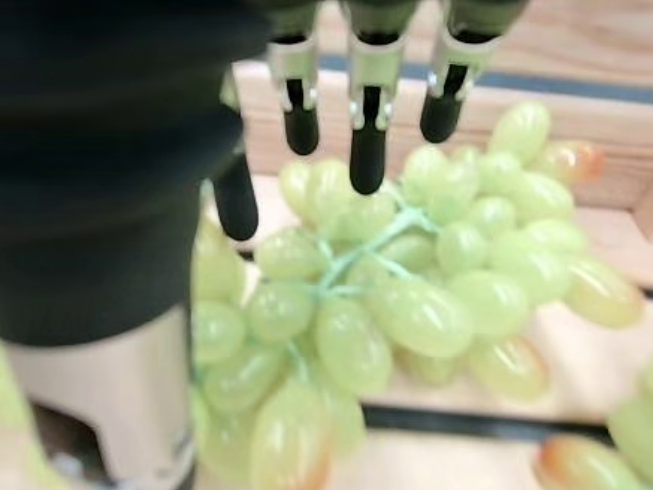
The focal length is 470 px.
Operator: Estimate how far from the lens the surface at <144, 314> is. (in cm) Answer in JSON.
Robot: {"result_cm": 6.1}
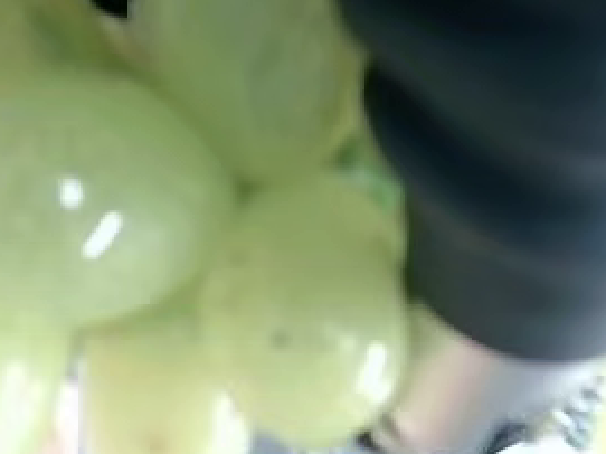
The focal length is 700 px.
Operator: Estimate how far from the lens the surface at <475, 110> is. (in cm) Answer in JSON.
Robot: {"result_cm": 6.1}
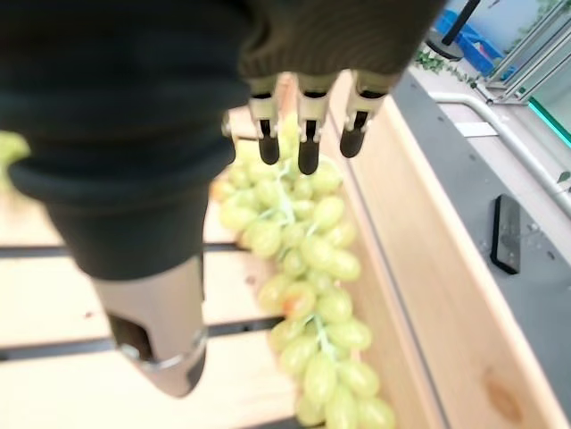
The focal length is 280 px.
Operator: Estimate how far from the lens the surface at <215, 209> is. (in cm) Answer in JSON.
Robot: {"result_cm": 25.6}
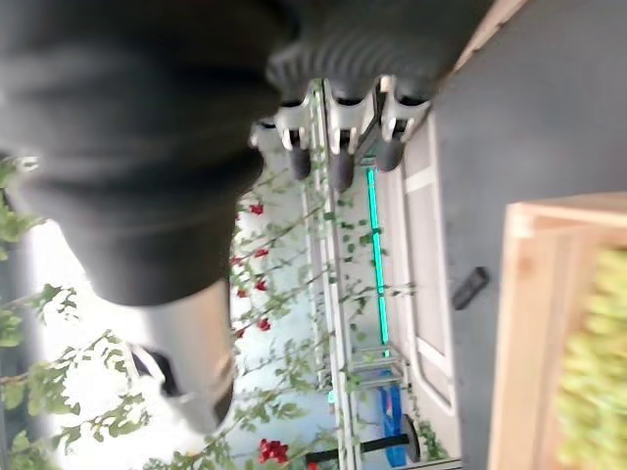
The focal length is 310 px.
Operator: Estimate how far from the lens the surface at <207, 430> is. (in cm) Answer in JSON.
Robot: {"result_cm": 8.5}
